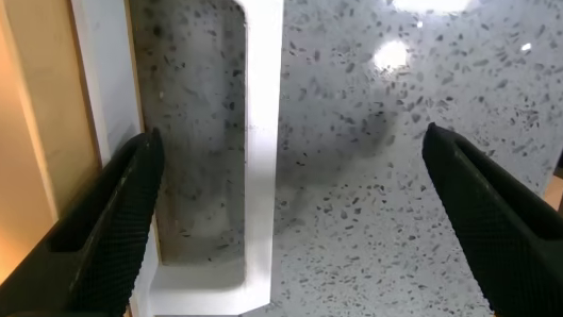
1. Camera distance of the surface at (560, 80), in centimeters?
About 14.6 centimeters.
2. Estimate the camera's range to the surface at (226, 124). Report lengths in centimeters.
Maybe 15.1 centimeters.
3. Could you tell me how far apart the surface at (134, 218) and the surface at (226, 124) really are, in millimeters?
It comes to 67 millimeters.
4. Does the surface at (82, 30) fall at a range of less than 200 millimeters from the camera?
yes
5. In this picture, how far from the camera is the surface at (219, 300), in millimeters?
Close to 151 millimeters.
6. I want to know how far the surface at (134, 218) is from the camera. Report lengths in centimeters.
9.3 centimeters, roughly.
